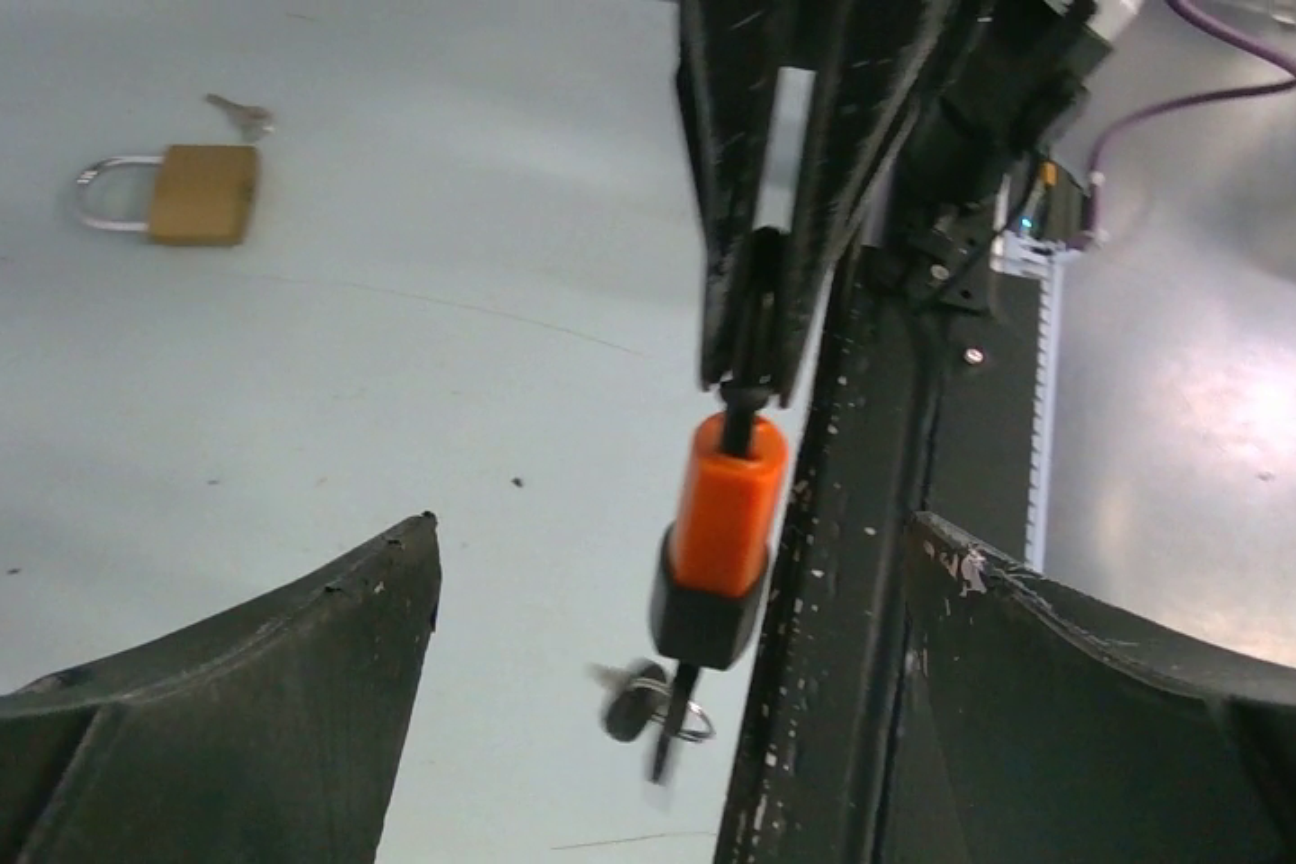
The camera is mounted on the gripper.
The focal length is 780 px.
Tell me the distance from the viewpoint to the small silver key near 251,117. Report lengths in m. Approx. 0.488 metres.
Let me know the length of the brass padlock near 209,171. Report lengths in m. Approx. 0.109 metres.
